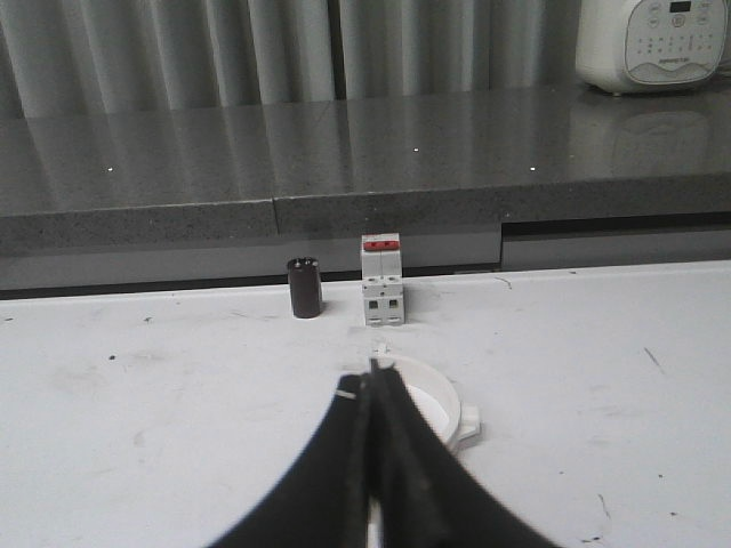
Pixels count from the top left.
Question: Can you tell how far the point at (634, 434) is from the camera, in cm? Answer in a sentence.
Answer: The distance between the camera and the point at (634, 434) comes out to 36.5cm.

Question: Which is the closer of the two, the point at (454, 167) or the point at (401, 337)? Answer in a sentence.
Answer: Between the point at (454, 167) and the point at (401, 337), the one more in the foreground is the point at (401, 337).

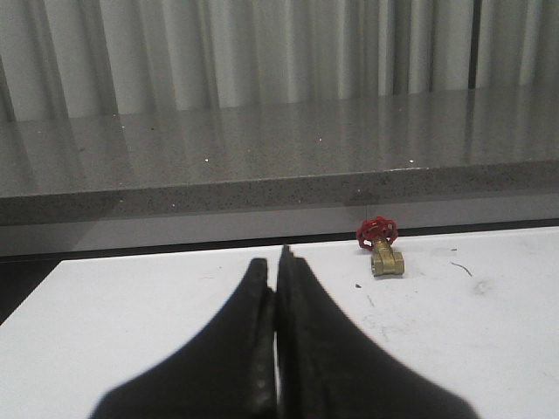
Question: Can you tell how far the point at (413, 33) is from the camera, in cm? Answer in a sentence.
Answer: The distance between the camera and the point at (413, 33) comes out to 108.9cm.

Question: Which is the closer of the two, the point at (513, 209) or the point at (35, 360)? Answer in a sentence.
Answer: Between the point at (513, 209) and the point at (35, 360), the one more in the foreground is the point at (35, 360).

